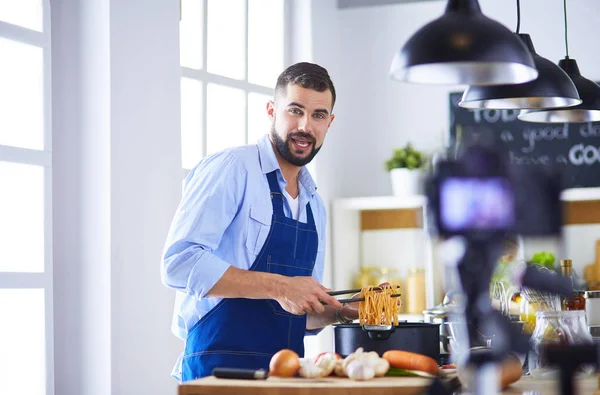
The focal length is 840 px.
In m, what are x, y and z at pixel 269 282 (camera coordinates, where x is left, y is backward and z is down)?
(0.08, -2.27, 0.23)

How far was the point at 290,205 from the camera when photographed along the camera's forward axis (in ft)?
8.78

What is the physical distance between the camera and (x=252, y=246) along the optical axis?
251 cm

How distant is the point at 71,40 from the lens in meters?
3.32

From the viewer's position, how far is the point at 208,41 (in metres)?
4.20

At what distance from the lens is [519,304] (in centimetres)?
300

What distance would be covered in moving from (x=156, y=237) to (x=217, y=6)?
1405mm

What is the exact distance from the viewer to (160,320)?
11.5ft

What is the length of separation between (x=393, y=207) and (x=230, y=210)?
2682 mm

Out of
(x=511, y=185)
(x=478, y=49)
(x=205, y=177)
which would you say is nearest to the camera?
(x=511, y=185)

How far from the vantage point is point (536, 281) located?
1.06m

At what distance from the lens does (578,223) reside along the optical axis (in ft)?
16.3

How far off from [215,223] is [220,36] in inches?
84.2

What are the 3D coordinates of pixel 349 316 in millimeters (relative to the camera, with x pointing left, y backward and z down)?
(-148, -2510, 355)

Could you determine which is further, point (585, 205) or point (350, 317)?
point (585, 205)

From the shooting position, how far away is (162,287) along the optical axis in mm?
3502

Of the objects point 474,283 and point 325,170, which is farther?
point 325,170

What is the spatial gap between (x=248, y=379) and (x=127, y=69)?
195cm

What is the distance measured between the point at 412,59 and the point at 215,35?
2.41 metres

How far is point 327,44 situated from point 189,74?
1.37 m

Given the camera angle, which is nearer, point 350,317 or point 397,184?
point 350,317

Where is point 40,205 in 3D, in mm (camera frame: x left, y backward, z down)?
(985, -3191, 30)

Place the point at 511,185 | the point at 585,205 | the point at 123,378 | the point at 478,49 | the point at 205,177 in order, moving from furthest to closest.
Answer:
the point at 585,205 → the point at 123,378 → the point at 205,177 → the point at 478,49 → the point at 511,185
